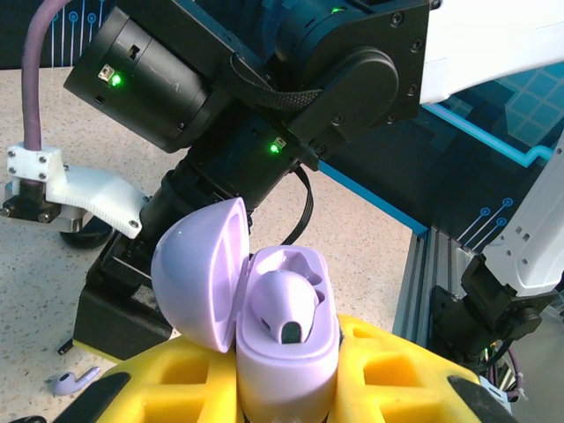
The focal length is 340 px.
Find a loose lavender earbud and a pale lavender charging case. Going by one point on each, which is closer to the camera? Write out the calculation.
Loose lavender earbud: pixel (72, 380), depth ≈ 26.2 cm
Pale lavender charging case: pixel (292, 353), depth ≈ 6.1 cm
Compare the depths: 6.1 < 26.2
Closer: pale lavender charging case
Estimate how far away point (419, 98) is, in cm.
18.1
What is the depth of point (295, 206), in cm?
58.3
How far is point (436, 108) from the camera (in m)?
0.65
